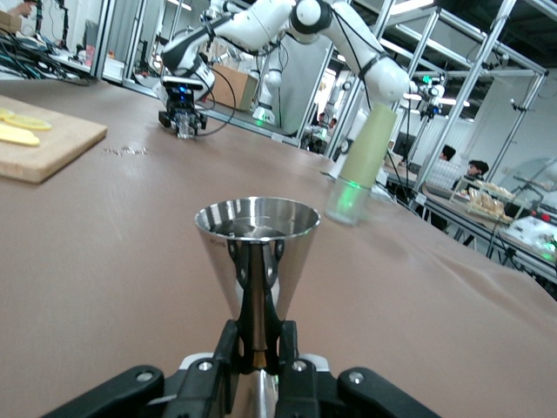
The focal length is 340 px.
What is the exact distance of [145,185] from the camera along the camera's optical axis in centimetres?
49.0

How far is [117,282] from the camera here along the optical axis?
26.3 centimetres

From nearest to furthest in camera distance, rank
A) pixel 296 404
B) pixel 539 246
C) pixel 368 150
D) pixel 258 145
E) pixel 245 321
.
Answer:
pixel 296 404, pixel 245 321, pixel 368 150, pixel 258 145, pixel 539 246

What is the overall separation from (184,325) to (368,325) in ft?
0.607

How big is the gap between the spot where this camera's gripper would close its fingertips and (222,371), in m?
0.045

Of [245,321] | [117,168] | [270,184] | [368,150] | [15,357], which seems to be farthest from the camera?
[270,184]

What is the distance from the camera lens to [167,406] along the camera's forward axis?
9.1 cm

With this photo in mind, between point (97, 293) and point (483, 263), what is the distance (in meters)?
0.771

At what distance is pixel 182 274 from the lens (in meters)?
0.305

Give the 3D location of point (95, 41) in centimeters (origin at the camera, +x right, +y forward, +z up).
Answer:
(-83.2, 149.4, 76.6)

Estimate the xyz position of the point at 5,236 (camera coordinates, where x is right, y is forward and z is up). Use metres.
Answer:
(-0.221, 0.268, -0.019)

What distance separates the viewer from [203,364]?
4.64 inches

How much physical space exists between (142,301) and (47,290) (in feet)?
0.204

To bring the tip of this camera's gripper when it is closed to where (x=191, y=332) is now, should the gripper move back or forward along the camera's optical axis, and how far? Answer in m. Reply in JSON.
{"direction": "forward", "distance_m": 0.077}

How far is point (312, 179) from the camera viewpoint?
1.032m

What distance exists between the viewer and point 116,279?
0.266m

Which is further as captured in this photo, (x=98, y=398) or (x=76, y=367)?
(x=76, y=367)

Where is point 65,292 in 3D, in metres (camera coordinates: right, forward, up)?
(-0.151, 0.233, -0.055)

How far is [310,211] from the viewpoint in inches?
5.50

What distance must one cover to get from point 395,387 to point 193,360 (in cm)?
7.3

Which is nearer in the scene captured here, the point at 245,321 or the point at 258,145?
the point at 245,321

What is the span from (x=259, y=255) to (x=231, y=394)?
62 mm

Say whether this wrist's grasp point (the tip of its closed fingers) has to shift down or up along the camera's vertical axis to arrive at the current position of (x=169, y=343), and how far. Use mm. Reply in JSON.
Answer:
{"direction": "down", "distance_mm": 25}

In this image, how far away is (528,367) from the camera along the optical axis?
371mm

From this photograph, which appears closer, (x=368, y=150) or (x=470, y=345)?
(x=470, y=345)

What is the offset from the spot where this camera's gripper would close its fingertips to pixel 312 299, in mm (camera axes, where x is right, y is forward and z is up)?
(43, 183, -27)

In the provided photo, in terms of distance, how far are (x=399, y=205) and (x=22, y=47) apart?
1.442m
